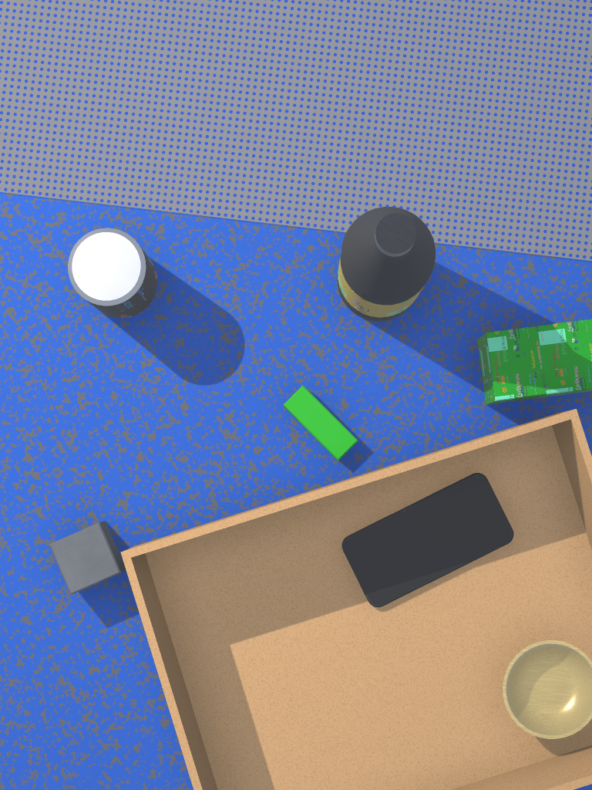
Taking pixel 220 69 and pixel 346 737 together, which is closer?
pixel 346 737

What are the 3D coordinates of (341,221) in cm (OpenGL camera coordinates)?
(6.7, 25.4, -249.7)

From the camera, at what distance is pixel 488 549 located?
5.021 feet

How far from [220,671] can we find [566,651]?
0.310 metres

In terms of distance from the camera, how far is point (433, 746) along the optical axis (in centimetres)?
153.1

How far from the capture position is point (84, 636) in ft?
5.054

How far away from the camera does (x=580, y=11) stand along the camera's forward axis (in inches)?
98.79

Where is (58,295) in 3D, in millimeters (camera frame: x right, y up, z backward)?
(-217, 90, -1555)

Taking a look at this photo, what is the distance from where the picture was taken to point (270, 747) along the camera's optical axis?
1.532 meters

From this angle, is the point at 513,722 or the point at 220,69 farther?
the point at 220,69

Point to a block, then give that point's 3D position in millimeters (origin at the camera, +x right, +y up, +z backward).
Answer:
(320,423), at (22, -25, -1528)

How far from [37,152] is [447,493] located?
46.75 inches

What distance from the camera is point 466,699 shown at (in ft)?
5.029

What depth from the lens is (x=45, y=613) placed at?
60.70 inches

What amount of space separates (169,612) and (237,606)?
0.202 ft

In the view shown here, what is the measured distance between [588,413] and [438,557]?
0.189 metres

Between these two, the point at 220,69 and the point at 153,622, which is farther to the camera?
the point at 220,69

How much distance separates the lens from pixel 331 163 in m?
2.501

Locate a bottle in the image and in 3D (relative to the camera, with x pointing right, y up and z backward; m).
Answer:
[385,263], at (0.069, 0.101, -1.311)
